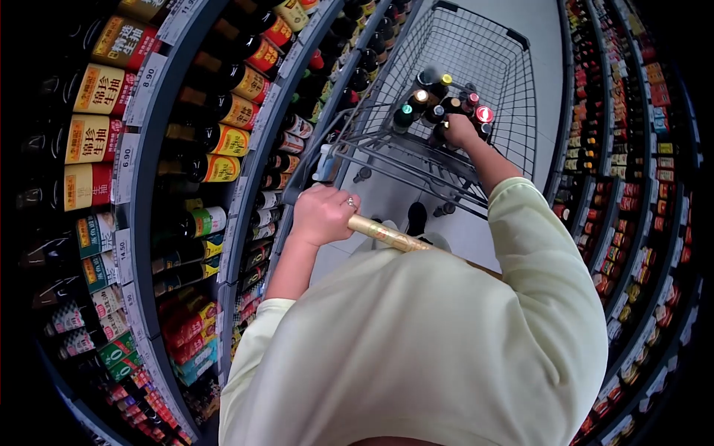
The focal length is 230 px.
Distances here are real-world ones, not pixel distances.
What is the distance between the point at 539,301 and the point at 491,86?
94.6 cm

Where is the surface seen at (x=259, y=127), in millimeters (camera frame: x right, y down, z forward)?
(-244, -216, 463)

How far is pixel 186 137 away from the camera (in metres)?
0.298

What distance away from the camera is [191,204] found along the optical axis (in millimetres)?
489

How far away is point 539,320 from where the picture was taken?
11.9 centimetres

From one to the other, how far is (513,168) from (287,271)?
1.361 feet

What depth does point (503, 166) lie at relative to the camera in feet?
1.098

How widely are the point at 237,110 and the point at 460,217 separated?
3.923 feet

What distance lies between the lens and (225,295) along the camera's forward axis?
58.8 centimetres

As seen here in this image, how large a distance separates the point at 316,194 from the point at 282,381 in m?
0.256

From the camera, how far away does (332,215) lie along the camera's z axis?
32.4cm

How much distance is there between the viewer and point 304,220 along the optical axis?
1.124 feet

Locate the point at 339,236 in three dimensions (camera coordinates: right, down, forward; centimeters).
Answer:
(-3.7, 2.8, 36.1)

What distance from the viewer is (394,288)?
0.201 metres

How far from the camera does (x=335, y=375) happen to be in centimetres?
14.6

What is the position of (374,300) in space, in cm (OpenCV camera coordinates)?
(1.1, 7.5, 20.1)
